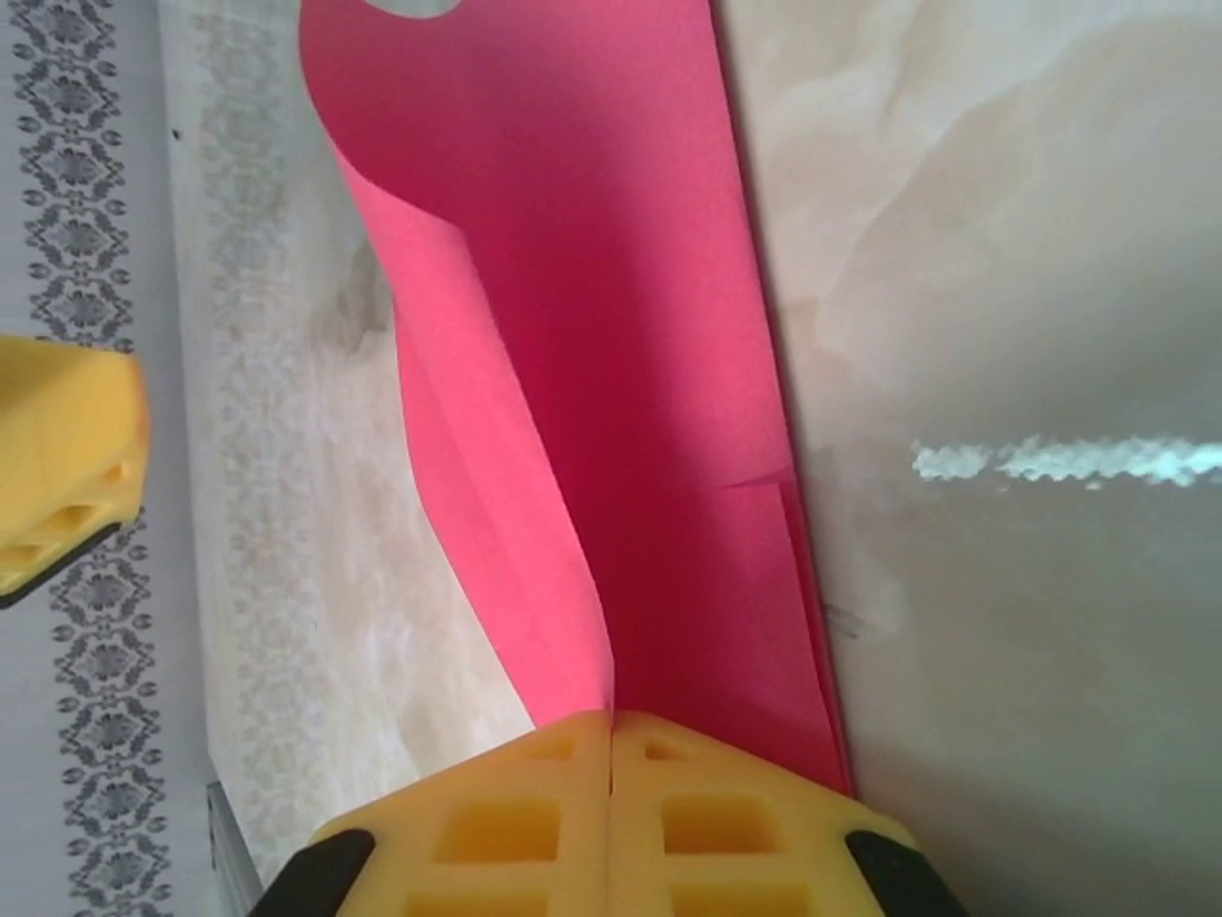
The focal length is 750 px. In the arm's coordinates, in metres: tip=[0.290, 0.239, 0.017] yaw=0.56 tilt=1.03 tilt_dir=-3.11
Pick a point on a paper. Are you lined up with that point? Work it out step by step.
Paper: at (537, 151)
Going straight down, the gripper lands at: (678, 733)
Offset right in the image ≈ -0.010 m
Offset up in the image ≈ 0.077 m
Image right, in the arm's axes = (cos(yaw), sin(yaw)) = (cos(0.56), sin(0.56)) = (0.847, 0.531)
Image up, in the arm's axes = (-sin(yaw), cos(yaw)) = (-0.531, 0.847)
Move = offset right × image right + offset up × image up = -0.010 × (0.847, 0.531) + 0.077 × (-0.531, 0.847) = (-0.049, 0.060) m
Goal = tip + move = (0.290, 0.239) + (-0.049, 0.060) = (0.241, 0.299) m
Distance to move = √((-0.049)² + 0.060²) = 0.077 m
Lined up (within 0.02 m)? 0.077 ≥ 0.02, so no
